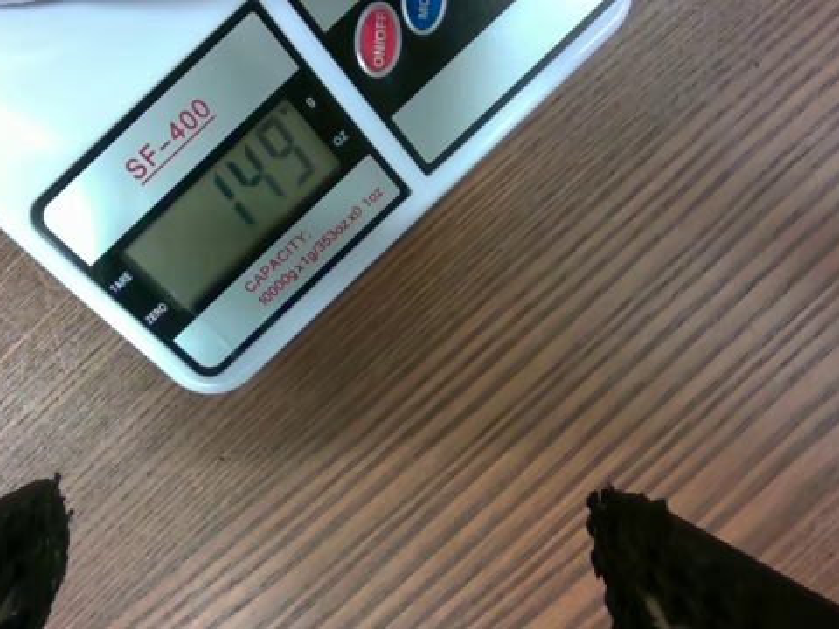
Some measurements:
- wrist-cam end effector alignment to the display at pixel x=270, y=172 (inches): 0.6 left, 1.7 up
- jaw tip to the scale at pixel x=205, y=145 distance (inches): 3.3
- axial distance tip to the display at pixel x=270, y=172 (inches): 2.4
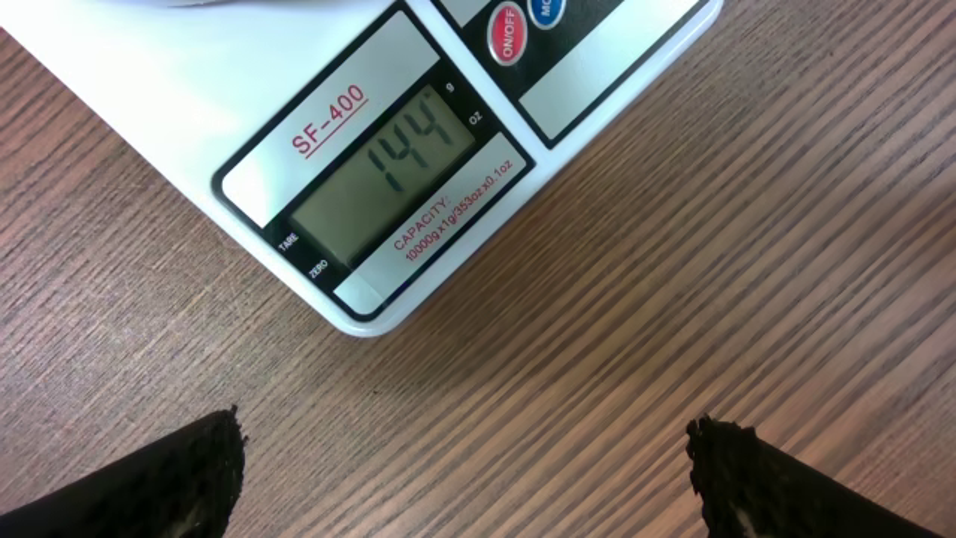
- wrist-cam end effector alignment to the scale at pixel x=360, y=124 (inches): 1.2 left, 2.0 up
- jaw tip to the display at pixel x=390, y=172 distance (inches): 2.9
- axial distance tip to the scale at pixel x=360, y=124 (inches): 2.3
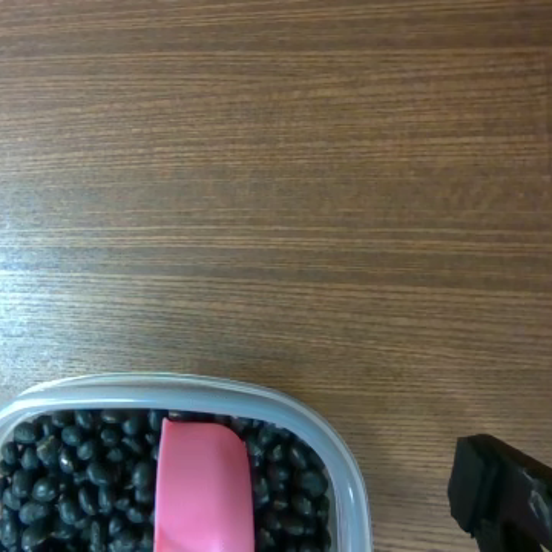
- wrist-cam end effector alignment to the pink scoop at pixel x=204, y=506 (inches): 0.3 left, 3.1 down
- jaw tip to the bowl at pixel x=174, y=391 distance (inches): 3.8
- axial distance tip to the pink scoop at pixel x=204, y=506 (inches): 2.2
